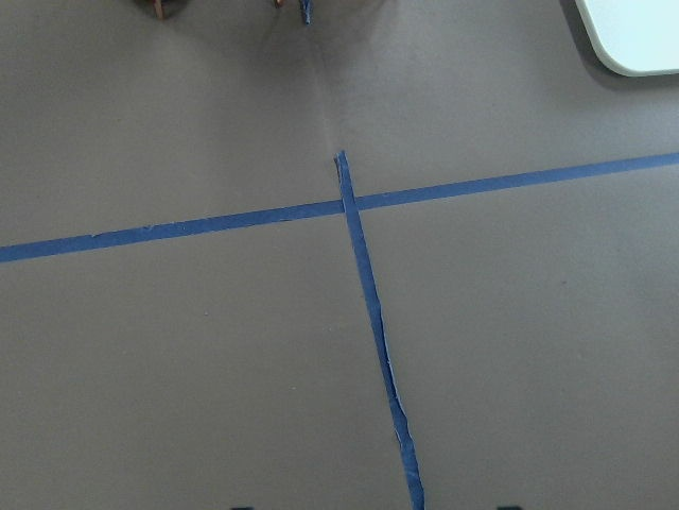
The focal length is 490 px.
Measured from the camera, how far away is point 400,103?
37.5 cm

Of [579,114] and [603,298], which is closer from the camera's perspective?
[603,298]

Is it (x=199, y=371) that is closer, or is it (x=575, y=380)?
(x=199, y=371)

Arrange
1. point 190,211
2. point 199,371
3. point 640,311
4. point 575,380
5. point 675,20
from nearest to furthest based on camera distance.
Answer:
point 199,371
point 190,211
point 575,380
point 640,311
point 675,20

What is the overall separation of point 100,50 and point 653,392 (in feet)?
1.506

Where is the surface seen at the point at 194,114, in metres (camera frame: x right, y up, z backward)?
(-0.100, 0.099, -0.341)

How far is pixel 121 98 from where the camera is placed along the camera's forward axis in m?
0.334

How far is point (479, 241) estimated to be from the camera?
1.176ft

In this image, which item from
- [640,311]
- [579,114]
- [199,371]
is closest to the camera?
[199,371]

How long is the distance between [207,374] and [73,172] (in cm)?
15.5

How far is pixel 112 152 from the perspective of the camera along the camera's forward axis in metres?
0.324

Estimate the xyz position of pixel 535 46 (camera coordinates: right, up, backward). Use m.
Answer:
(0.164, 0.178, -0.414)

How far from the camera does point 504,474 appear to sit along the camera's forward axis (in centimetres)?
32.0

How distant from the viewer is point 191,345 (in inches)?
11.93

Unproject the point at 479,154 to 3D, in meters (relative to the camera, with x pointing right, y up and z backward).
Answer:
(0.106, 0.079, -0.377)

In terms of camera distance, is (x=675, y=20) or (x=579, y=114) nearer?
(x=579, y=114)

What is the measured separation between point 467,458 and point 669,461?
0.499 feet

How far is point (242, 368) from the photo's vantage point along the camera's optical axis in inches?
12.03

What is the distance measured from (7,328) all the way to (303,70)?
0.846ft

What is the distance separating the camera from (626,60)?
0.419 metres

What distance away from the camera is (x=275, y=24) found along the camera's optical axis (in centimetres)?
37.1

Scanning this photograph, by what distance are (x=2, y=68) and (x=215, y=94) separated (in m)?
0.138

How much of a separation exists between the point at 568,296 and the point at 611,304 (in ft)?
0.118
